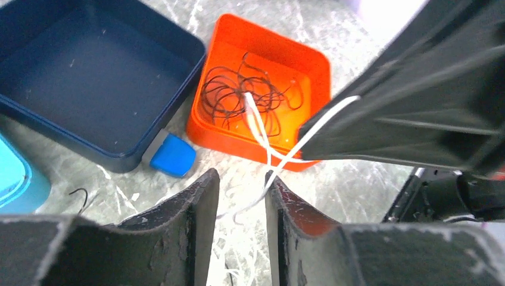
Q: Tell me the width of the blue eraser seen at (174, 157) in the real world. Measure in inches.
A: about 1.7 in
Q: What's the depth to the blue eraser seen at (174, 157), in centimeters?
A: about 29.5 cm
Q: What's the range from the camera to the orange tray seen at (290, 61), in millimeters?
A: about 427 mm
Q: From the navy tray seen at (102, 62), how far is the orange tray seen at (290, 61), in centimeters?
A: about 27.6 cm
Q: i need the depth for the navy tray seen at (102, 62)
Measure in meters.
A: about 0.324 m
